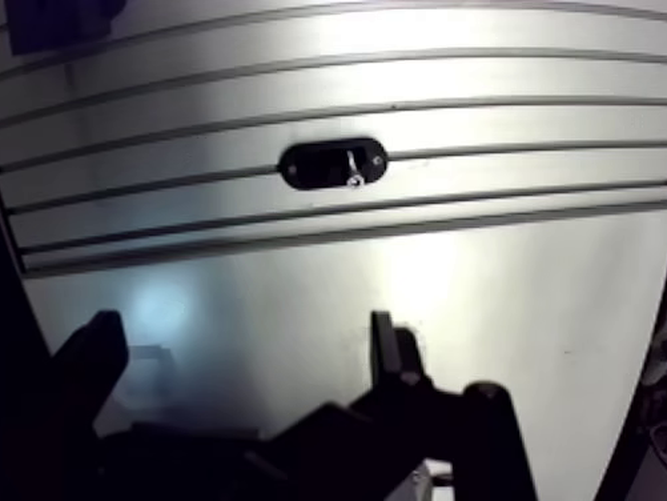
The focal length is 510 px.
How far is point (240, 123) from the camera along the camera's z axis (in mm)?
479

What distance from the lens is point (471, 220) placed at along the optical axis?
20.81 inches

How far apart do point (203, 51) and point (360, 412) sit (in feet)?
1.372

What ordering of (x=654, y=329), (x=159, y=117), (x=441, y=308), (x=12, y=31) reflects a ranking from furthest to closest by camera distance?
(x=654, y=329)
(x=441, y=308)
(x=159, y=117)
(x=12, y=31)

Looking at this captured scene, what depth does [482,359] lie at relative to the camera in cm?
59.6

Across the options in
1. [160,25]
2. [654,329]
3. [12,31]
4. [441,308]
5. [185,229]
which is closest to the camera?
[12,31]

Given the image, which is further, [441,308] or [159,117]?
[441,308]

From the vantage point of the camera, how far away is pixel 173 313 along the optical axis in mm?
549

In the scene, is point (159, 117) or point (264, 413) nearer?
point (159, 117)

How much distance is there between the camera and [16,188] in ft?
1.585

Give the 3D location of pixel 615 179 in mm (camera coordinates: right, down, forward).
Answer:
(323, -83, 517)

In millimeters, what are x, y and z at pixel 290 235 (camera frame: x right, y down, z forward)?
(-44, -16, 529)

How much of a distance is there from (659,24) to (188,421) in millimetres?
748

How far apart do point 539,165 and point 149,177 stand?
0.406 m

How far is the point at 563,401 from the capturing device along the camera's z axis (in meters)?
0.645

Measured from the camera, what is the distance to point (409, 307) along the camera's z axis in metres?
0.560

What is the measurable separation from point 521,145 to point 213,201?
0.323 meters

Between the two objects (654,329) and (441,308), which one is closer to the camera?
(441,308)

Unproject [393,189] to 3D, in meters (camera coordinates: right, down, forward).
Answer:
(0.060, -0.061, 0.512)

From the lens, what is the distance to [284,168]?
19.13 inches

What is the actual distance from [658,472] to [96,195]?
232.3cm

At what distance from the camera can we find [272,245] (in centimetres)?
52.6

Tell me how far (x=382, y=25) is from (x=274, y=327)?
0.338 m
